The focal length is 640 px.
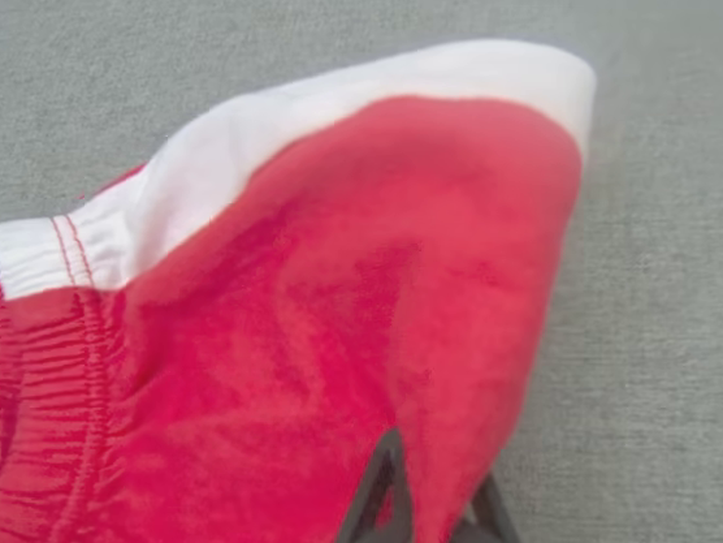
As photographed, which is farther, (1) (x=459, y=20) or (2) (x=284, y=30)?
(2) (x=284, y=30)

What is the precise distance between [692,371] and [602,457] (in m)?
0.027

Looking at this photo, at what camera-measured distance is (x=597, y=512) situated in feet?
0.405

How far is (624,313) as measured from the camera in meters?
0.144

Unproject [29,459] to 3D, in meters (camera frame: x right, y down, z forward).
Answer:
(-0.068, 0.038, 0.131)

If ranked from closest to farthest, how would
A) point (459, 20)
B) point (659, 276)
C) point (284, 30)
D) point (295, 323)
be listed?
point (295, 323), point (659, 276), point (459, 20), point (284, 30)

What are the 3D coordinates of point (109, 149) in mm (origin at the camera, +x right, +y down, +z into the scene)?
(-84, -39, 232)

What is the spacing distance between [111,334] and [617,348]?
0.358ft

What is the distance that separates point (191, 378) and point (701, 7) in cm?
17.3

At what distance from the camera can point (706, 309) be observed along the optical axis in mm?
139

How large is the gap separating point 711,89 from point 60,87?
0.734ft

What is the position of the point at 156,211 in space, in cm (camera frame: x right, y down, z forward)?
(-4.1, -1.1, 13.9)

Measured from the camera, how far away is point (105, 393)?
0.134m

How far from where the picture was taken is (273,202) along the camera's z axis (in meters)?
0.125

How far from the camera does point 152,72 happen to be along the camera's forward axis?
0.250 m

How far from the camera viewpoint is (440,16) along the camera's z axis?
22.1 cm

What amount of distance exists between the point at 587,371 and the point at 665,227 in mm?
42

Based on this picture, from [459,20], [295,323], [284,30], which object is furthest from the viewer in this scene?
[284,30]

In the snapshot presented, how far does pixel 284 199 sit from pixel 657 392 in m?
0.087

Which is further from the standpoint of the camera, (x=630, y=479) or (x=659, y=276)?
(x=659, y=276)

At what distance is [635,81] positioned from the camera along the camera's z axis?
181 mm

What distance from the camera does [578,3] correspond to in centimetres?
20.5
